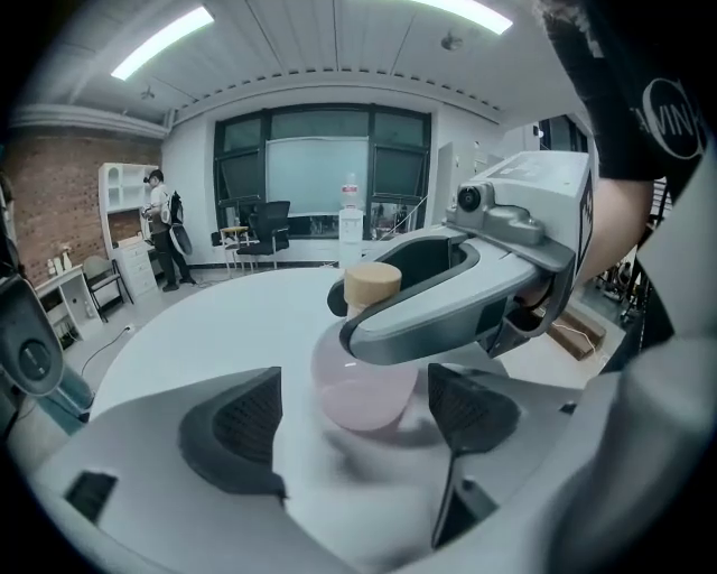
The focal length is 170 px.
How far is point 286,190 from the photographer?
235.2cm

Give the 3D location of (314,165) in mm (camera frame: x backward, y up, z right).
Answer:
(-2231, 1844, -691)

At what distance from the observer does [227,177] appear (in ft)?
6.96

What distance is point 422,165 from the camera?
2.27m

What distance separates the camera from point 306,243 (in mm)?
2473

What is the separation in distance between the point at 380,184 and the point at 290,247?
5.579 feet

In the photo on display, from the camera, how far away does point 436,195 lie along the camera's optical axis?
83.51 inches

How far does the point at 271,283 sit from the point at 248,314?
96 millimetres

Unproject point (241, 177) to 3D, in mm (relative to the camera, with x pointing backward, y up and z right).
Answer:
(-2166, 1771, -1935)

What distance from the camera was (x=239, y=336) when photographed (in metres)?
0.21

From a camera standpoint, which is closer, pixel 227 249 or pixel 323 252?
pixel 227 249

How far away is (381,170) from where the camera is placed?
2313 mm

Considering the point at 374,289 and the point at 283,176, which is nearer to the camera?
the point at 374,289

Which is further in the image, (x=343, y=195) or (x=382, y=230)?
(x=382, y=230)

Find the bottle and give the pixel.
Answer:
[364, 386]

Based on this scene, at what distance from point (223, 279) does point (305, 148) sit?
2.28 metres

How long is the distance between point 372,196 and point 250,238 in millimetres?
2035

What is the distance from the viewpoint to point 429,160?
2.18m
